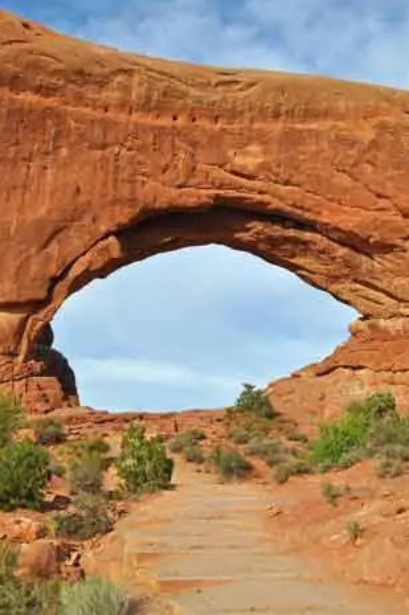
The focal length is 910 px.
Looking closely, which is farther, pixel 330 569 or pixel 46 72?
pixel 46 72

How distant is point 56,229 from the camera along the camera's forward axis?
984 inches

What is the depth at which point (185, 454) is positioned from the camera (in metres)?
21.3

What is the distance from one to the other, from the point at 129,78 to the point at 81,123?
1.97 meters

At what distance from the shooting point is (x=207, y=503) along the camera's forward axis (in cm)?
1332

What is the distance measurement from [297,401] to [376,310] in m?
3.79

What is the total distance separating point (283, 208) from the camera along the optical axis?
2670 centimetres

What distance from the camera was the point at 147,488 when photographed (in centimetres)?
1453

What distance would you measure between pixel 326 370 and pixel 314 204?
5.45 metres

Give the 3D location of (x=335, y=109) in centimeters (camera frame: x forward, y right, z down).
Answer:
(2728, 396, -600)

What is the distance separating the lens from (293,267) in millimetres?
28572

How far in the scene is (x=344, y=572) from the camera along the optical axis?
8.37 m

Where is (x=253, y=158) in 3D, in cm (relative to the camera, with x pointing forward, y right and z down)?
(2640, 142, -435)

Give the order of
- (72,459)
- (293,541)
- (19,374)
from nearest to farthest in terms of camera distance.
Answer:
(293,541) < (72,459) < (19,374)

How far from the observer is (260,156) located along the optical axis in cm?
2645

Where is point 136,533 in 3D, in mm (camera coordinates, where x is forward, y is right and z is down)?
(10666, -770, 2587)

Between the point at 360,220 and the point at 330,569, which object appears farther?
the point at 360,220

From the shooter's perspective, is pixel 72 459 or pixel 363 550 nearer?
pixel 363 550

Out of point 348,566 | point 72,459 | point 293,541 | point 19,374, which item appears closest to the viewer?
point 348,566

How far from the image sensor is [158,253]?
27.7 metres

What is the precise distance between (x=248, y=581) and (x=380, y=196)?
20.3m

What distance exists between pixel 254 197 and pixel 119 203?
12.9ft

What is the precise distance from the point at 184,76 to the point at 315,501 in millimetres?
17364
